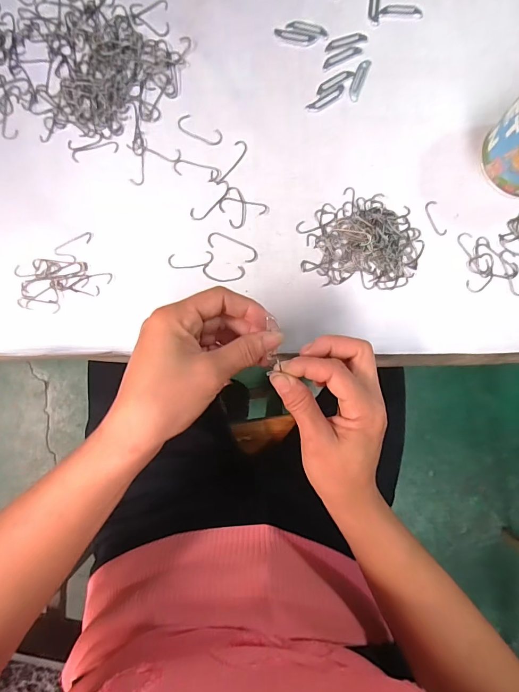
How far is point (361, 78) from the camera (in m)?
0.357
